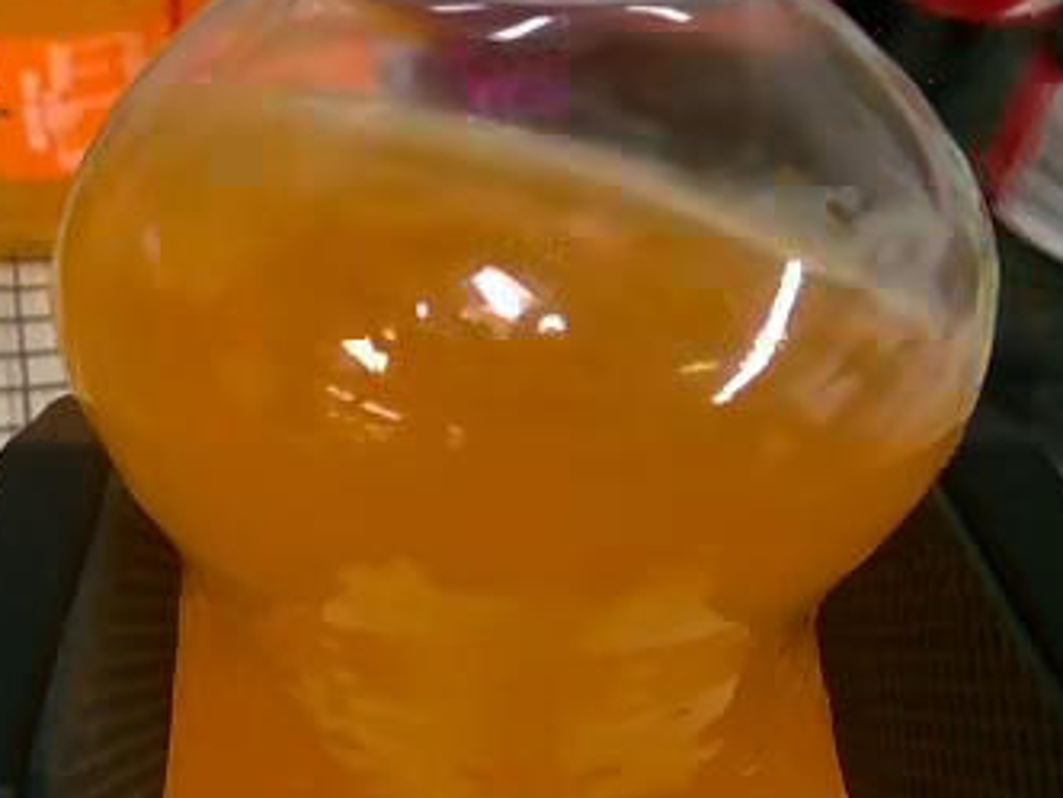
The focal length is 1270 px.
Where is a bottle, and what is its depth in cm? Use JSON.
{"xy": [526, 482], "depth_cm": 6.4}
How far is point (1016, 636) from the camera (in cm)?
6.5
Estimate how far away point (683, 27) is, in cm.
7.0
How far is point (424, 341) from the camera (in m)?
0.07
